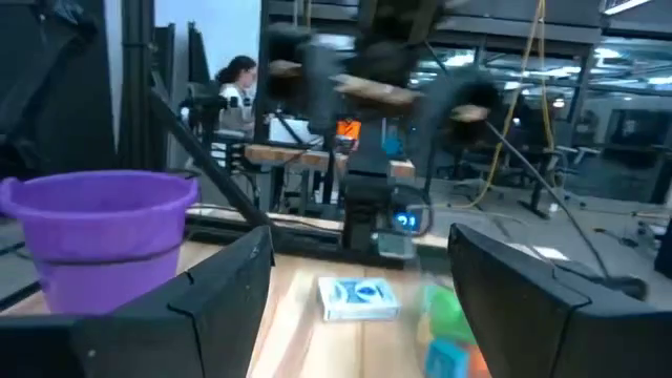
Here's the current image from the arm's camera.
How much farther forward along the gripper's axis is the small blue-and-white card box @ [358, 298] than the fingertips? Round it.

24 centimetres

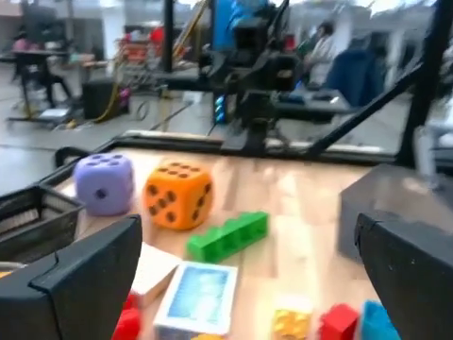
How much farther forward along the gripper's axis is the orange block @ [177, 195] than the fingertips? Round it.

29 centimetres

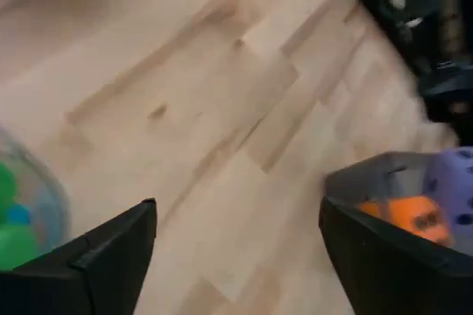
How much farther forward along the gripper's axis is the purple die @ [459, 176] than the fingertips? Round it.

19 centimetres

